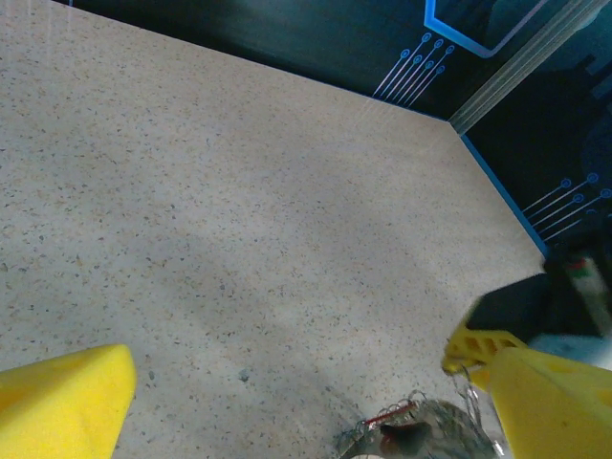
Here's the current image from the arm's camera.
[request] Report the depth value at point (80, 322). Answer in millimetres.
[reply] 235mm.
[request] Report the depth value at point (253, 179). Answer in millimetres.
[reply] 395mm.
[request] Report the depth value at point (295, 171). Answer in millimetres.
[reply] 441mm.
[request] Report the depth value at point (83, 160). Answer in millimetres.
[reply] 302mm.
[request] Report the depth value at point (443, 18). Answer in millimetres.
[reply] 629mm.
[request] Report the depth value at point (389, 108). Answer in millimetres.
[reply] 707mm.
